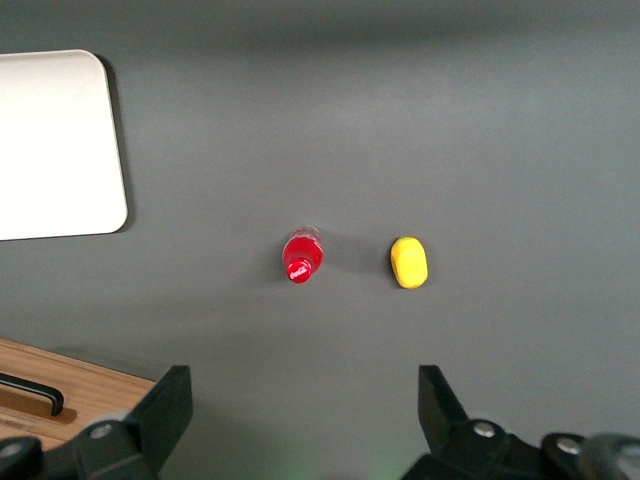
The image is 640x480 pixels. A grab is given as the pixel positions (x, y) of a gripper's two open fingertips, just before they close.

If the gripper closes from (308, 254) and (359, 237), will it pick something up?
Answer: No

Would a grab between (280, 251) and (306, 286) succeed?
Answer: Yes

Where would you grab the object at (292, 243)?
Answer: [[275, 273], [324, 252]]

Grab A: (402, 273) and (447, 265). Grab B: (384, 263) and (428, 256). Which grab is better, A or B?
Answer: B

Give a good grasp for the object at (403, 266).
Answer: [[384, 263], [428, 257]]

